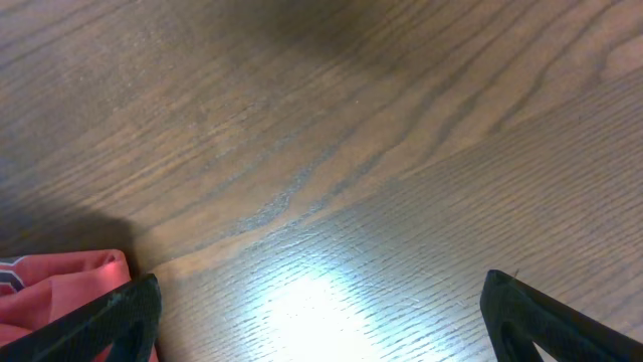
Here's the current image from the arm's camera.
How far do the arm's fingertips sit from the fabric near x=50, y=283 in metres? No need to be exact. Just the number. 0.24
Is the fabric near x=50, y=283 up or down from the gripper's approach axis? down
